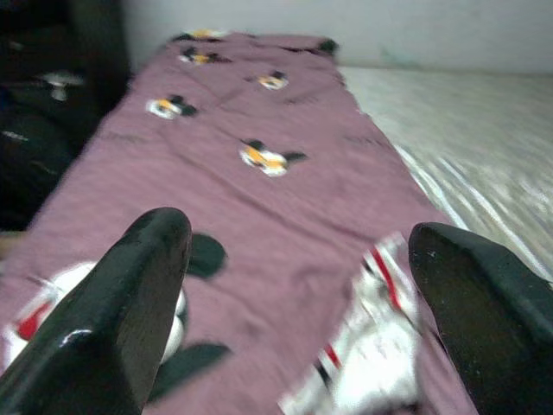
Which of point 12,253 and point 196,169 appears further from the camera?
point 196,169

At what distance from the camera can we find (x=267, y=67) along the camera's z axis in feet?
3.630

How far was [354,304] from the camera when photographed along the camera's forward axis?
0.354 metres

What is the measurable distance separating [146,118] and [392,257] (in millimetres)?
652

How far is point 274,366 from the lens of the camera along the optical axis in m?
0.286

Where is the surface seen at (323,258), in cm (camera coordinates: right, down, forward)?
(5.8, 6.7, 46.2)

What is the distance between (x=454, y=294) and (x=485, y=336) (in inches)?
0.49

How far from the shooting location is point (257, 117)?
83.2 centimetres

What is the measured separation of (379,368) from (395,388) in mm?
20

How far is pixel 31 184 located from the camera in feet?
3.159

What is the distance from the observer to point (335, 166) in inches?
26.13

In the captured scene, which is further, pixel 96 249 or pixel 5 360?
pixel 96 249

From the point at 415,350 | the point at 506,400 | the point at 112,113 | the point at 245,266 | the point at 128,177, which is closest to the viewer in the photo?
the point at 506,400

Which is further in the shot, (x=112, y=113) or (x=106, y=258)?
(x=112, y=113)

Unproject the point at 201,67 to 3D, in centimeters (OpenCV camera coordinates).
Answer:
(-23.8, -42.6, 107.0)

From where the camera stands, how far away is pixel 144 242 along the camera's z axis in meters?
0.076

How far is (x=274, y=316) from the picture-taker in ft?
1.262

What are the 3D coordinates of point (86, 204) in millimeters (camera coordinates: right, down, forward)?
(-292, -4, 528)

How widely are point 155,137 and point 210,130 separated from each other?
0.371 ft

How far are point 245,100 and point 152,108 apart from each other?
0.231 metres

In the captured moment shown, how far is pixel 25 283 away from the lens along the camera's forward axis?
409 mm

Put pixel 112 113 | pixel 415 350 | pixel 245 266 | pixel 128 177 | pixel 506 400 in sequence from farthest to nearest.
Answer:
1. pixel 112 113
2. pixel 128 177
3. pixel 245 266
4. pixel 415 350
5. pixel 506 400

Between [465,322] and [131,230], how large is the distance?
0.258ft
